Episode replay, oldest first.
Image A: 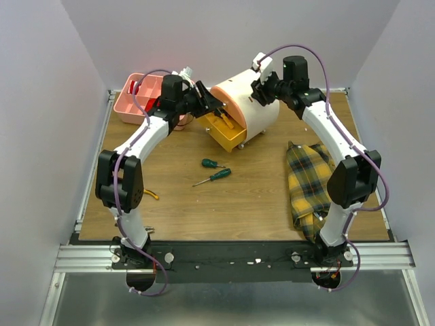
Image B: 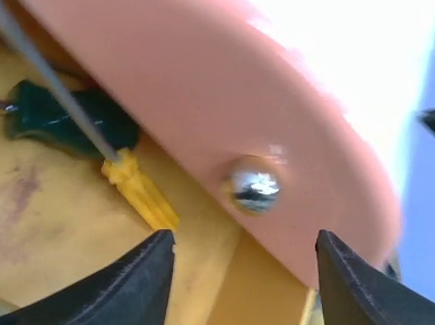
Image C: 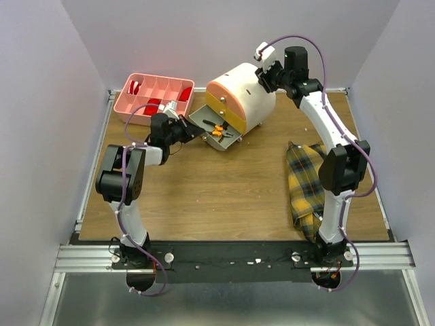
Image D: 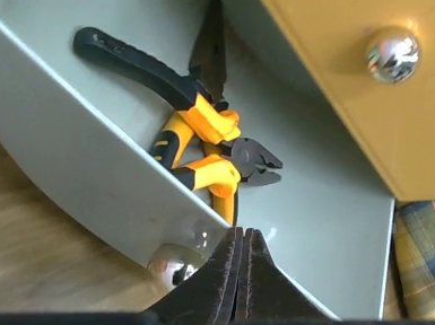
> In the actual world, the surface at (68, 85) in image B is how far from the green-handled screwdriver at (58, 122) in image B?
0.018 m.
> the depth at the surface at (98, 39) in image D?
0.195 m.
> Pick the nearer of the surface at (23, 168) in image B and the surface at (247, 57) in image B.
The surface at (247, 57) in image B.
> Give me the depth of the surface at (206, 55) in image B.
0.140 m.
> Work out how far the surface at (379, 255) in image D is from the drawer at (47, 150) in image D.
0.177 m.
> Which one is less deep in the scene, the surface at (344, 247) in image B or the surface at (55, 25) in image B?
The surface at (344, 247) in image B.
